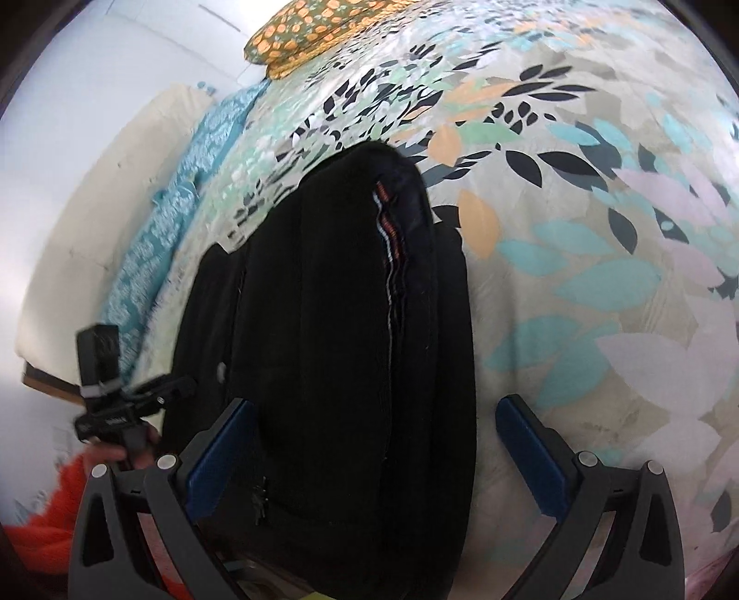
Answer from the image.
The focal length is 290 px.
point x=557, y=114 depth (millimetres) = 123
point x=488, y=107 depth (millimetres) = 163
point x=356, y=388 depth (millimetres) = 88
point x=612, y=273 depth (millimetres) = 84
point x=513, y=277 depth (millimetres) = 114
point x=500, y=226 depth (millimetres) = 127
